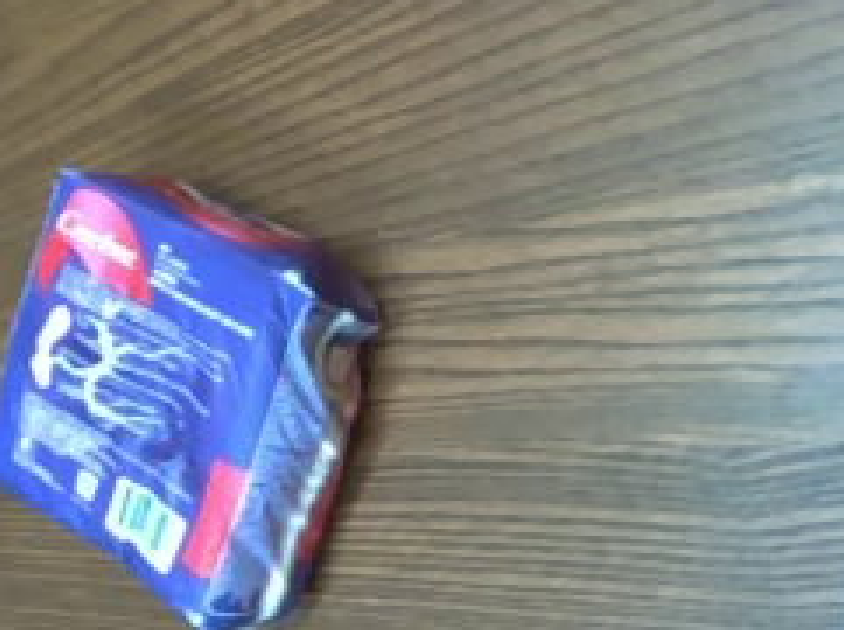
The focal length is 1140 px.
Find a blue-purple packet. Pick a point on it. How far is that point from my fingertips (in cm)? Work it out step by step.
Where the fingertips would meet: pixel (309, 583), depth: about 9.5 cm
Blue-purple packet: pixel (176, 393), depth: about 36.1 cm
Forward = object depth - fingertip depth = 36.1 - 9.5 = 26.6 cm
Right of the fingertips: about -4.3 cm
Down from the fingertips: about 3.8 cm
Total distance = sqrt(forward^2 + right^2 + down^2) = sqrt(26.6^2 + (-4.3)^2 + 3.8^2) = 27.2 cm
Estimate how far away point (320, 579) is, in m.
0.39
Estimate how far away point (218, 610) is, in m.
0.35
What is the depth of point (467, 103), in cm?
38.3
